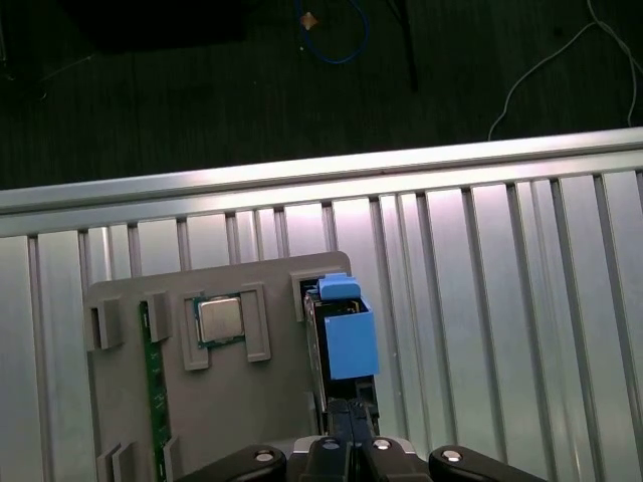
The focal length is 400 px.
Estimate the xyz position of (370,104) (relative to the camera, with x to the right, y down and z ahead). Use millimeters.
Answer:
(143, -415, 1172)

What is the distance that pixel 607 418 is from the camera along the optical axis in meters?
0.327

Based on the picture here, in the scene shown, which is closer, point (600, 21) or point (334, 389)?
point (334, 389)

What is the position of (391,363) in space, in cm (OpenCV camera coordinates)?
(5.7, 9.6, 32.3)

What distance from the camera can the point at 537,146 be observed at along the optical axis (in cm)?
34.1

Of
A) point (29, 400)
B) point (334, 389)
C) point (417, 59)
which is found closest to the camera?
point (334, 389)

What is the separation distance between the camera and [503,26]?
4.042ft

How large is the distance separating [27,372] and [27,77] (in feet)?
3.816

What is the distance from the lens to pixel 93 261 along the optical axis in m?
0.314

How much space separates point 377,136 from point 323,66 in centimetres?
26.2

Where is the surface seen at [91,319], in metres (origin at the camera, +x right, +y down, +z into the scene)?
(-0.165, 0.053, 0.283)

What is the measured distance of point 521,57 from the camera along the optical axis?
4.026ft

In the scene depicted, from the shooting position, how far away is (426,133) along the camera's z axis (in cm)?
117.9

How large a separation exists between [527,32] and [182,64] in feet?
3.501

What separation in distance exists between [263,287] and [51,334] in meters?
0.170

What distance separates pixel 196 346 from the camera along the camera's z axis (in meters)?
0.299

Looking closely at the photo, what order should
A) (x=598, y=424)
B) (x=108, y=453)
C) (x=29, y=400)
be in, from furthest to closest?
(x=598, y=424) → (x=29, y=400) → (x=108, y=453)

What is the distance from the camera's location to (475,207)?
33.6cm

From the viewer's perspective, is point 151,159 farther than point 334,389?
Yes

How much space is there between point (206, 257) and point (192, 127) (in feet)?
3.031

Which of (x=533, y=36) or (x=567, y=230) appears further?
(x=533, y=36)

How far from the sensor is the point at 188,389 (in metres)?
0.304

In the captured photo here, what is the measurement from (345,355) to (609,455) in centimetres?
30.7
